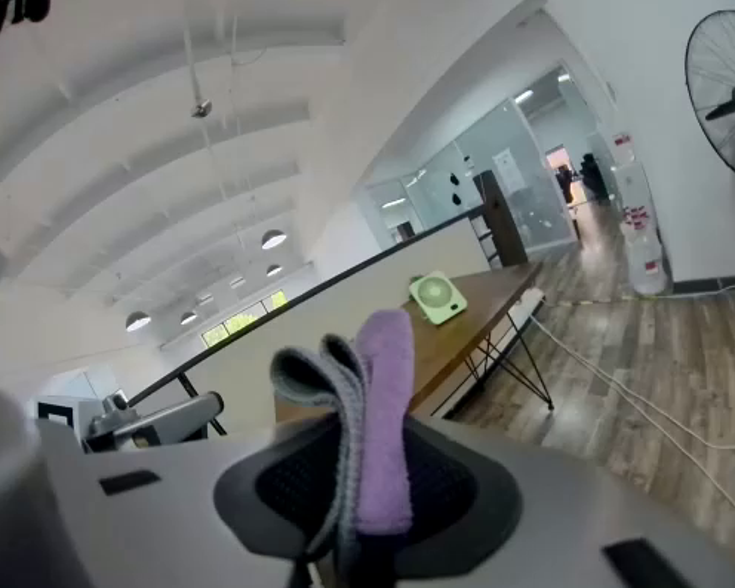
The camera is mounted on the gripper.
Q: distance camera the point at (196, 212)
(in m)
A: 3.35m.
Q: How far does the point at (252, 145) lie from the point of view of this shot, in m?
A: 3.07m.
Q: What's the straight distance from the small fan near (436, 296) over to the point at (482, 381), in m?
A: 0.93m.
